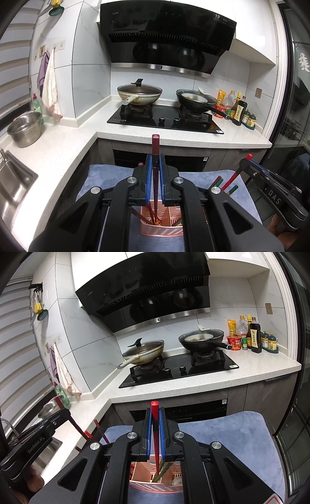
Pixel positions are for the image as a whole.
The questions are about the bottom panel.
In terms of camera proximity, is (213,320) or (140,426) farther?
(213,320)

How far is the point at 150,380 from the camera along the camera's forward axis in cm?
72.2

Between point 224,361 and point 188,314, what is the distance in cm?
48.3

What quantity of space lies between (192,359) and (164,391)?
0.353m

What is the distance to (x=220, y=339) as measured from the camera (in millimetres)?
625

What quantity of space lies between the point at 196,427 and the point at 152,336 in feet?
2.911

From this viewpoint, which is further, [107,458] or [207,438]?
[207,438]

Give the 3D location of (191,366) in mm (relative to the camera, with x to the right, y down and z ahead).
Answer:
(224, -99, 734)

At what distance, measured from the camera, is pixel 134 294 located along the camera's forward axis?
26.14 inches

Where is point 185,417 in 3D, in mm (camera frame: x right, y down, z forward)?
(172, 209, 668)

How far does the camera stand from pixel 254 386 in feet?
1.610

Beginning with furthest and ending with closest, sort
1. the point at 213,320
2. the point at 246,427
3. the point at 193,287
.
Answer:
the point at 213,320 > the point at 193,287 > the point at 246,427

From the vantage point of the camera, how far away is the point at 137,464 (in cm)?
23.1

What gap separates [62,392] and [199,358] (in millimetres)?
1094

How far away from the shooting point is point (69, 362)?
0.636 meters

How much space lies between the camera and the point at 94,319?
793 mm

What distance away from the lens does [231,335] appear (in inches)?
33.19
